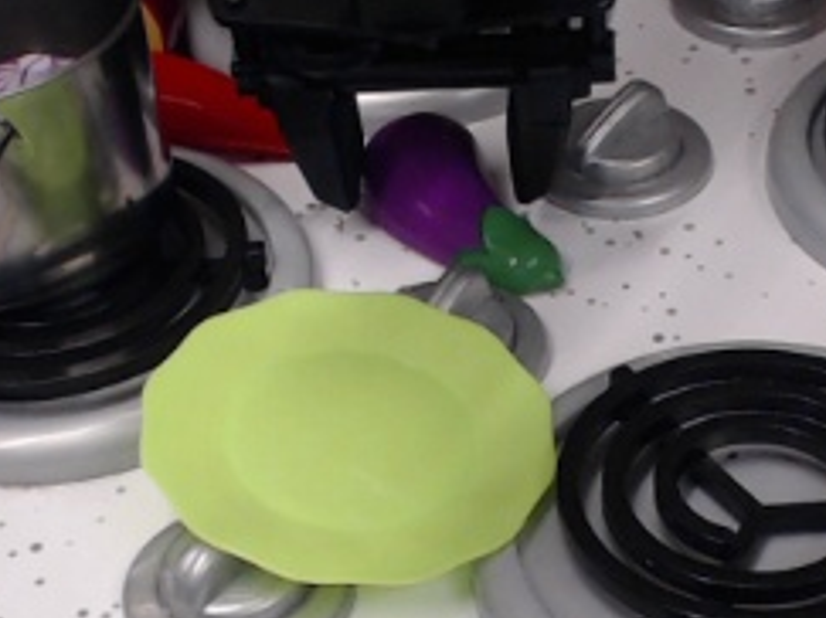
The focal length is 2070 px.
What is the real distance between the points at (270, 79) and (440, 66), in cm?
4.4
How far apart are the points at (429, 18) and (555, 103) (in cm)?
4.1
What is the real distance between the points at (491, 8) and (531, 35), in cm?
1.5
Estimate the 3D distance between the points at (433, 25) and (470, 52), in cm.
2.2
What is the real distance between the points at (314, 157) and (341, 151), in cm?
1.1
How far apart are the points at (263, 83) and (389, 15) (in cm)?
4.7
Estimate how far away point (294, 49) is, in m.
0.535
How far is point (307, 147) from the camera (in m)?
0.553
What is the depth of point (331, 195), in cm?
57.1
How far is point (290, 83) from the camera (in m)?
0.534
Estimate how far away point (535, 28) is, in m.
0.536
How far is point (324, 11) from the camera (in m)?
0.526
